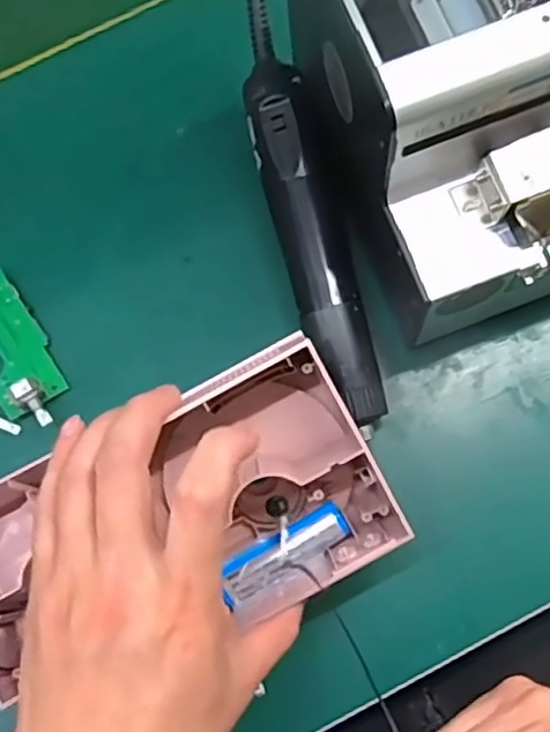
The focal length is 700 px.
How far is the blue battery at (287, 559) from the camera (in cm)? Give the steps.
Edges: (225, 602), (352, 530)
Actual size ≈ 6.8 cm
Apparent size = sqrt((352 - 225)^2 + (602 - 530)^2) = 146 px
Depth = focal length * actual size / apparent size = 700 * 6.8 / 146 = 32.6 cm
